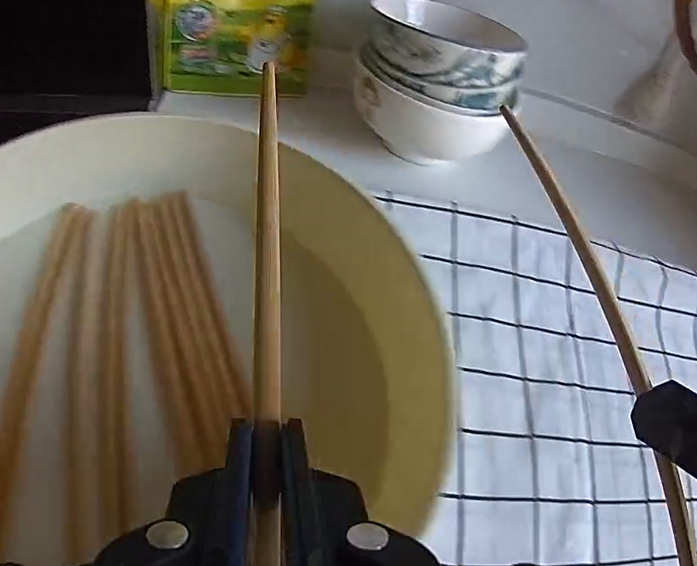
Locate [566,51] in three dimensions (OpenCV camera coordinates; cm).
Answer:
(21.4, -21.8, 43.2)

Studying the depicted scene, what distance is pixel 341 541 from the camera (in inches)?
3.09

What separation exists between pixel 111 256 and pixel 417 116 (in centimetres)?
22.1

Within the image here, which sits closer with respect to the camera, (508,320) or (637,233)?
(508,320)

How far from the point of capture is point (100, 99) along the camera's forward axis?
38.4 centimetres

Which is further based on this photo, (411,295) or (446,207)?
(446,207)

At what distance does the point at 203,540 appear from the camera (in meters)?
0.07

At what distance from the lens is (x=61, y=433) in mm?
208

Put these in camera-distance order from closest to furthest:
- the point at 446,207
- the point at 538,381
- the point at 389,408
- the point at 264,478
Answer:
1. the point at 264,478
2. the point at 389,408
3. the point at 538,381
4. the point at 446,207

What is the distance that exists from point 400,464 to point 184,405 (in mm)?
103

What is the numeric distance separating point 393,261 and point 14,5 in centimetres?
35.1

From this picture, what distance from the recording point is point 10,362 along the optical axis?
0.22 meters

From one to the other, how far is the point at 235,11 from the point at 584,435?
0.41 meters

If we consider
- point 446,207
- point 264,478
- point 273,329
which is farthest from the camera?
point 446,207

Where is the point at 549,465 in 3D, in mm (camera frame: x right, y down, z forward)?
(122, 104, 279)

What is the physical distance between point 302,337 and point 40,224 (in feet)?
0.57

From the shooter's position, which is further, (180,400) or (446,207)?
(446,207)

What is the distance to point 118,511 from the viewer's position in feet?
0.63

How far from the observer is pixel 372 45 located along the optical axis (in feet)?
1.16

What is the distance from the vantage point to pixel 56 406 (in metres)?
0.21

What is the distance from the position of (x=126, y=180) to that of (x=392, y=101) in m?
0.19

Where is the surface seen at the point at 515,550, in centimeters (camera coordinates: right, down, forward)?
(9.4, 14.0, 24.4)

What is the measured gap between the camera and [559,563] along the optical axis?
0.798 ft
